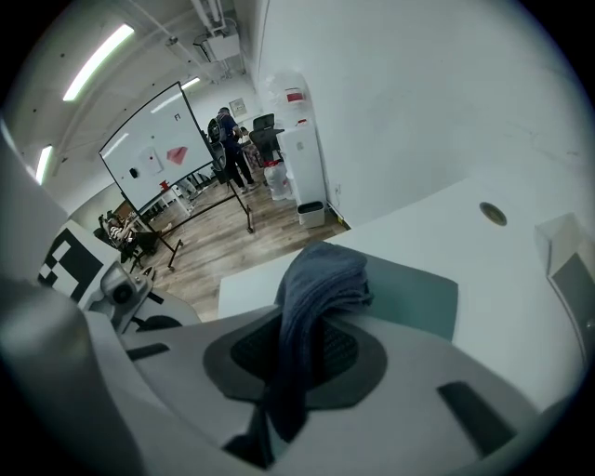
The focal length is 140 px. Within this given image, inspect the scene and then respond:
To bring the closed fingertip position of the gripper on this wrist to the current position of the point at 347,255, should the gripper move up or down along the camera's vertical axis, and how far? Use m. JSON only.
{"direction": "up", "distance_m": 0.038}

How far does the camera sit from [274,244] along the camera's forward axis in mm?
1305

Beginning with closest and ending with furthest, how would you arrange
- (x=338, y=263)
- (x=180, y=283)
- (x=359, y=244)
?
(x=338, y=263) → (x=359, y=244) → (x=180, y=283)

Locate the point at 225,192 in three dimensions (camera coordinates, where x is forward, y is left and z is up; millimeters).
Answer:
(2752, 1560, 951)

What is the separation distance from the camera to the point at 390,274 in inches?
4.97

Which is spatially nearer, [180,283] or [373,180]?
[373,180]

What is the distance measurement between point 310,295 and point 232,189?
1644 mm

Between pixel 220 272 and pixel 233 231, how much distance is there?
0.60 meters

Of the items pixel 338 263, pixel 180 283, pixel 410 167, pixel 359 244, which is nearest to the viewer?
pixel 338 263

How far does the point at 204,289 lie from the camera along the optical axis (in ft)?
3.65

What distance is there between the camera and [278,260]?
194 millimetres

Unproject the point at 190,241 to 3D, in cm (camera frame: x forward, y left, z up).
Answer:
(178.0, 159.7, -6.4)

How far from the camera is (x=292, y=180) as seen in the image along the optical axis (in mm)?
1251

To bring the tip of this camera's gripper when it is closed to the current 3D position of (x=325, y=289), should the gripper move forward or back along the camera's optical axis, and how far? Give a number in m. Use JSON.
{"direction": "back", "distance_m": 0.020}

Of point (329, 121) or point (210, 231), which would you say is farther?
point (210, 231)

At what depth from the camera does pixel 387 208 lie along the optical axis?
0.60 m

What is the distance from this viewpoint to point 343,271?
96 mm

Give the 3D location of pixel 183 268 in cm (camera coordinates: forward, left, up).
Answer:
(139.7, 137.8, -37.8)

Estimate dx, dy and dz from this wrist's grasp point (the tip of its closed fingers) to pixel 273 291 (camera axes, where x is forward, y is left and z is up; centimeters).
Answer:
(5.6, 2.2, -1.3)

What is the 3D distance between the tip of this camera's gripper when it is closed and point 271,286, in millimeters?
67

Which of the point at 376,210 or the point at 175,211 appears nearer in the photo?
the point at 376,210

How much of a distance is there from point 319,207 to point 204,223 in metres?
1.88

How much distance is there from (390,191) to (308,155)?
0.78 meters

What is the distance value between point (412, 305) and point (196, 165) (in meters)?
1.66

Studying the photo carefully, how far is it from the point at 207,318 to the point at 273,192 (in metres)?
1.60

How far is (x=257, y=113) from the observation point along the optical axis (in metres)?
3.22

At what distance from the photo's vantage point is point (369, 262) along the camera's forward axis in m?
0.14
